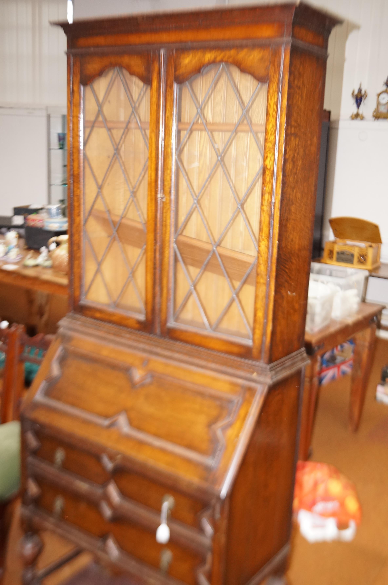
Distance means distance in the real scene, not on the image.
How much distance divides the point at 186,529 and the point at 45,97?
743cm

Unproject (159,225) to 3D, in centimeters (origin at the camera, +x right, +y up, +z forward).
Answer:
(-11, 22, 175)

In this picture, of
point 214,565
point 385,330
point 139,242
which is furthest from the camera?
point 385,330

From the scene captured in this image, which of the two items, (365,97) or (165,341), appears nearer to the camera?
(165,341)

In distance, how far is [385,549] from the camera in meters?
2.39

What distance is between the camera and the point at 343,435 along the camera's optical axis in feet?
11.2

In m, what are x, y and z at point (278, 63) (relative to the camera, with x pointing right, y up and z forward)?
(0.23, 0.61, 1.44)

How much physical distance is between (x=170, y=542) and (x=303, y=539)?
1.06 m

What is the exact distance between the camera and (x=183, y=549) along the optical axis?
1620mm

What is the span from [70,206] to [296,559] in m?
1.74

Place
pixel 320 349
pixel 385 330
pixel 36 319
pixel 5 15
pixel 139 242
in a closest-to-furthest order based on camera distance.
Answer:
pixel 139 242 → pixel 320 349 → pixel 36 319 → pixel 385 330 → pixel 5 15

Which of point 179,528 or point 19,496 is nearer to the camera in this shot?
point 179,528

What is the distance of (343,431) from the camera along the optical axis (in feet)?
11.3

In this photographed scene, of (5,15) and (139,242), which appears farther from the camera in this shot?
(5,15)

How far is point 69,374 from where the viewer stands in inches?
76.7

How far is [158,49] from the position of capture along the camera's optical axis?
1628mm

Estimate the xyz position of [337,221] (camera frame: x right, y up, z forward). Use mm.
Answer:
(1414, 698, 5312)

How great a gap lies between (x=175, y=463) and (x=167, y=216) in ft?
2.50

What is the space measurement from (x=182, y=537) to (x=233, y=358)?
1.81ft

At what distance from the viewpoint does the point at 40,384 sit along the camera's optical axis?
1960mm

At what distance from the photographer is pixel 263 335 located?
1.62 m

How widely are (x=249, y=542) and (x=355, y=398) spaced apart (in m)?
1.86

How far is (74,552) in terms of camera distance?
2250 millimetres
